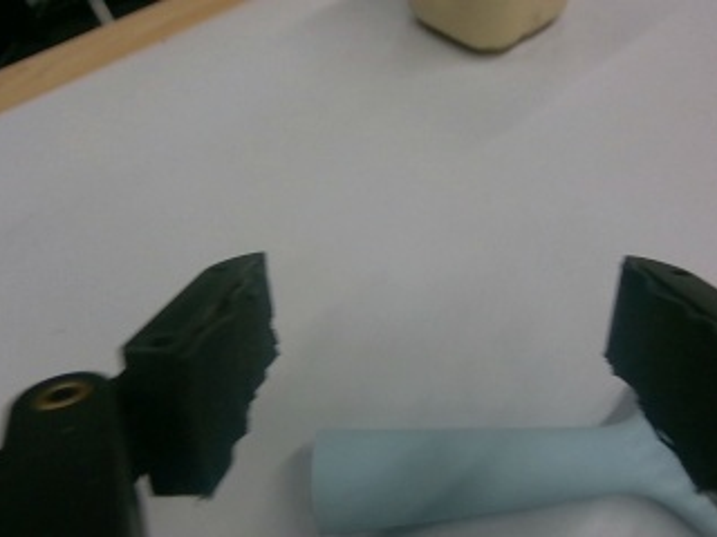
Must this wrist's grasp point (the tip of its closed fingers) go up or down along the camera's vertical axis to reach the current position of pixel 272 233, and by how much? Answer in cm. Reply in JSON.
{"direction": "up", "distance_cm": 2.4}

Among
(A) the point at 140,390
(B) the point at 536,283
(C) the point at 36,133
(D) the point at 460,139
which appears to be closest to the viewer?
(A) the point at 140,390

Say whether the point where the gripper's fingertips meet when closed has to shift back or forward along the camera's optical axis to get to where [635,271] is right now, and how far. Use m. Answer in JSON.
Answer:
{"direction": "back", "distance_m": 0.029}

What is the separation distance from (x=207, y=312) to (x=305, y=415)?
0.375 feet

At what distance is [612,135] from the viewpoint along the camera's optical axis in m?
0.241

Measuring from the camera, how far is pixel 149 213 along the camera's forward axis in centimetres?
25.0

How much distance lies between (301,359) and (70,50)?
34.3cm

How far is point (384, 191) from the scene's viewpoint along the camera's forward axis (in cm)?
23.9

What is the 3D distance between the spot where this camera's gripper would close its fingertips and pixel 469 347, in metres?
0.082

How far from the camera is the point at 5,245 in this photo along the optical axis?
25.0 cm

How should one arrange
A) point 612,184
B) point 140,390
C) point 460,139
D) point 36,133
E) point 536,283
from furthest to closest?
point 36,133, point 460,139, point 612,184, point 536,283, point 140,390

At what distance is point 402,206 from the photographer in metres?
0.232

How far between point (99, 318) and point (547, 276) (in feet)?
0.633

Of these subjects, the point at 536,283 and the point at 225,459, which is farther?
the point at 536,283

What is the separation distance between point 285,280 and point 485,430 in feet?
0.349

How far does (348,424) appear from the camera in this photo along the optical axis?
0.583 ft

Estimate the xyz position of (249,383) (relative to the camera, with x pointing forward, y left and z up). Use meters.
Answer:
(0.087, 0.019, -0.020)

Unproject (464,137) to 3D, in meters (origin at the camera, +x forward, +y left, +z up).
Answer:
(0.254, -0.057, 0.069)

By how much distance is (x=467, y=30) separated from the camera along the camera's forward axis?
281 millimetres

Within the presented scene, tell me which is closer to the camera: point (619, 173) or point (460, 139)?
point (619, 173)

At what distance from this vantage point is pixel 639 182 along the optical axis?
22.3cm

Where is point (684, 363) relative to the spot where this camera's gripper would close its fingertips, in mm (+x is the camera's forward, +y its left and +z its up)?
(-40, -33, -7)

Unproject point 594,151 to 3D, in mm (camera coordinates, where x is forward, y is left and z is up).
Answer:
(237, -120, 60)

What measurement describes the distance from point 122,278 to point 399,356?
133mm

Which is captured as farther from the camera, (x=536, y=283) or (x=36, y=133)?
(x=36, y=133)

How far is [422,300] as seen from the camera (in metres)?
0.202

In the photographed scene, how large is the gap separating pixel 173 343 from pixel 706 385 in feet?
0.256
